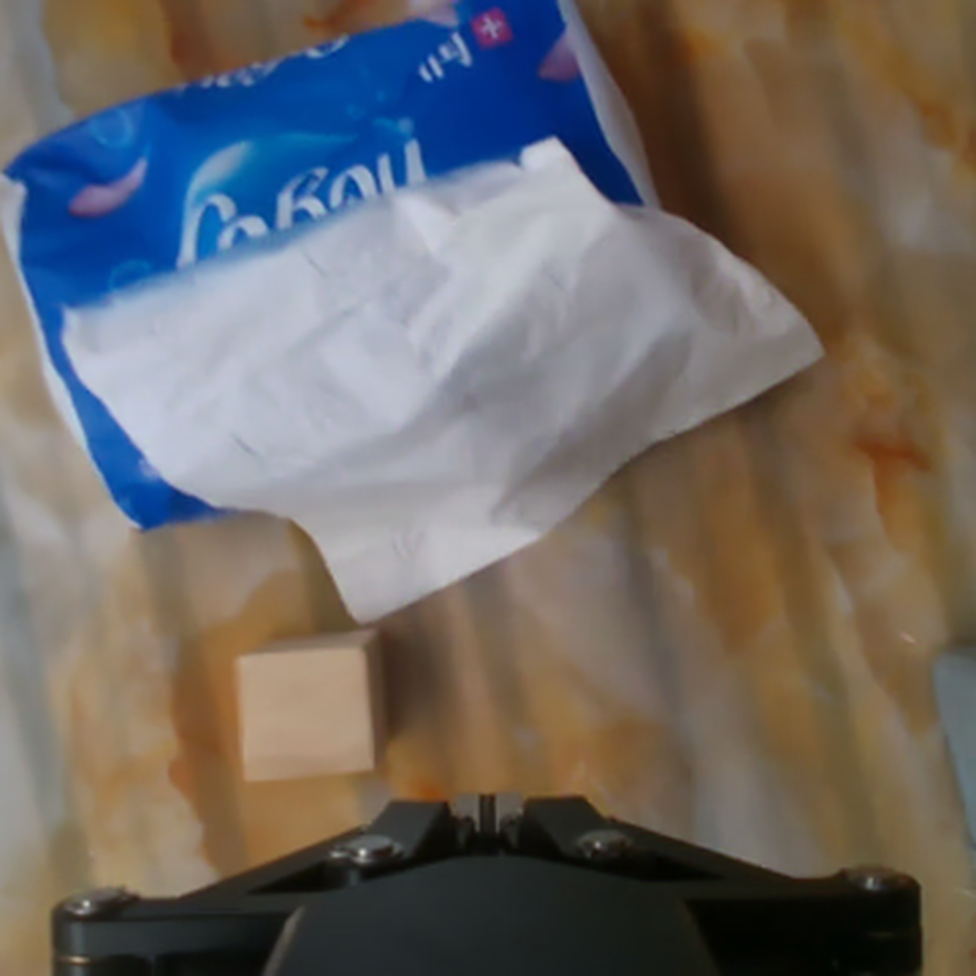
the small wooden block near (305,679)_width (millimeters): 33
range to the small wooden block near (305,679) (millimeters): 287
